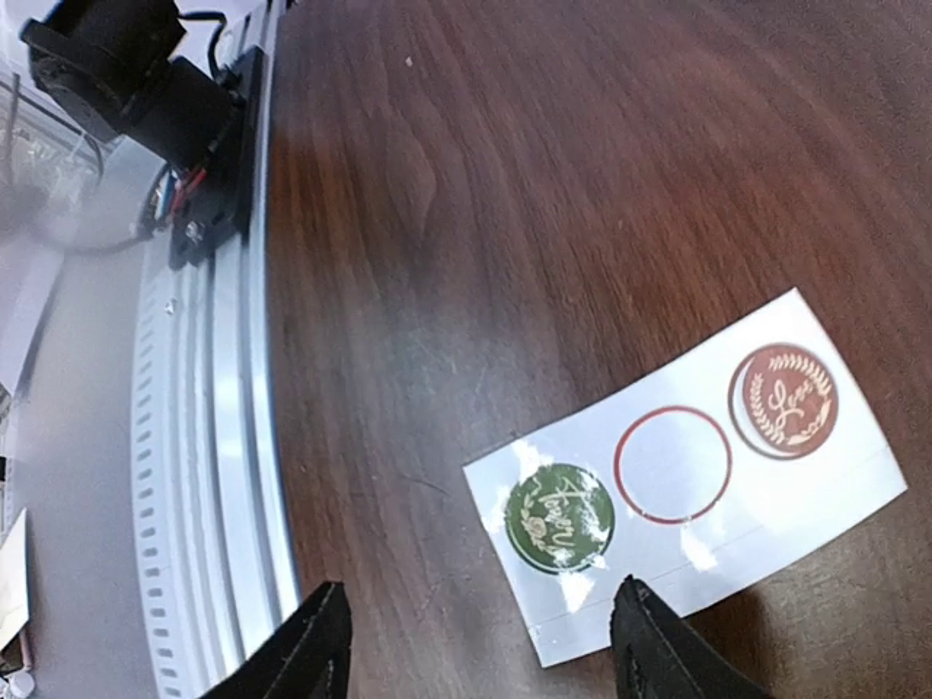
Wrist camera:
> Does the brown seal @ <781, 393> sit sideways between the green seal @ <558, 510> and the image's right edge?
Yes
> For an observer opposite the camera and looking at it, does the brown seal @ <781, 393> appear to the right of the green seal @ <558, 510>?
No
> Scanning upward from the bottom edge of the image, which of the green seal @ <558, 510> or the brown seal @ <781, 393> do you hit last?
The brown seal
> If the gripper ignored the item closer to the image's top edge, which of the green seal @ <558, 510> or the brown seal @ <781, 393> would it pick?
The green seal
